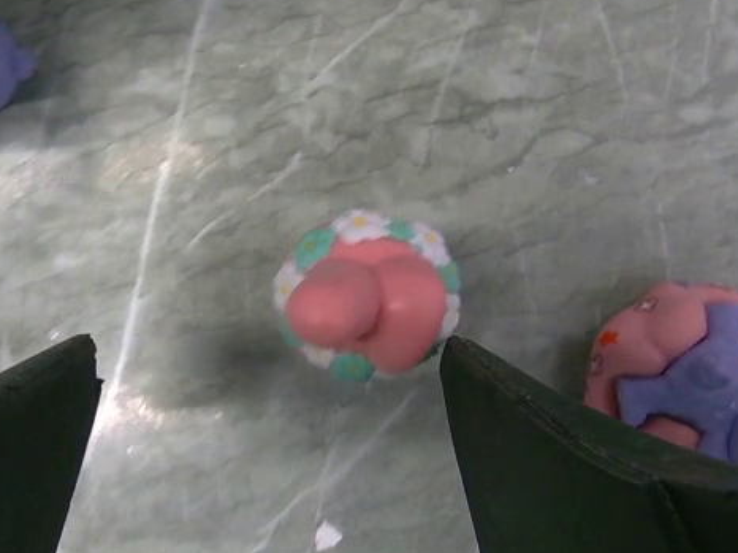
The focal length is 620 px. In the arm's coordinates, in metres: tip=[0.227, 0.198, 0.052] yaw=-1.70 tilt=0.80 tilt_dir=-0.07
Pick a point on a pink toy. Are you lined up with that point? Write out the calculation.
Pink toy: at (368, 287)
Spot straight below the gripper: (284, 325)
Gap right in the image ≈ 0.023 m
Gap up in the image ≈ 0.018 m
Image right, in the arm's axes = (cos(yaw), sin(yaw)) = (cos(-1.70), sin(-1.70)) = (-0.129, -0.992)
Image up, in the arm's axes = (-sin(yaw), cos(yaw)) = (0.992, -0.129)
Move = gap right × image right + gap up × image up = 0.023 × (-0.129, -0.992) + 0.018 × (0.992, -0.129) = (0.015, -0.025) m
Goal = tip + move = (0.227, 0.198) + (0.015, -0.025) = (0.242, 0.173) m
Length of the move = √(0.015² + (-0.025)²) = 0.029 m
Lined up (within 0.02 m)? 0.029 ≥ 0.02, so no
